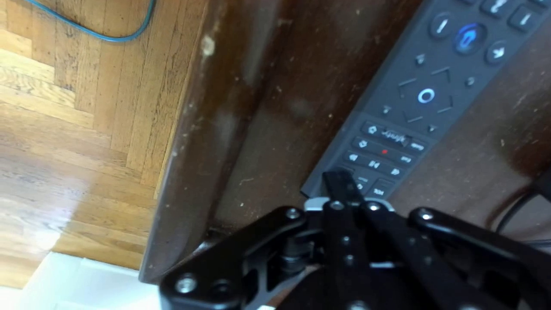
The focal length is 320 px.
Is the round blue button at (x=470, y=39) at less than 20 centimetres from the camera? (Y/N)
Y
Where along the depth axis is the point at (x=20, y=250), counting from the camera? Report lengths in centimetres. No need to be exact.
Close to 121 centimetres.
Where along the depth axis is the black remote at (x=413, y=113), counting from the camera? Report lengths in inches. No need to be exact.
Roughly 6 inches from the viewpoint.
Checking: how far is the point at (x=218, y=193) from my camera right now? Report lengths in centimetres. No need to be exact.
Close to 19 centimetres.
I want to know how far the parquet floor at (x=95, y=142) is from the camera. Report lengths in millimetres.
Approximately 944 millimetres.
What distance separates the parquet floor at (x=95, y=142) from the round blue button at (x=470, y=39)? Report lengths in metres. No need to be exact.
Straight line: 1.03 metres.
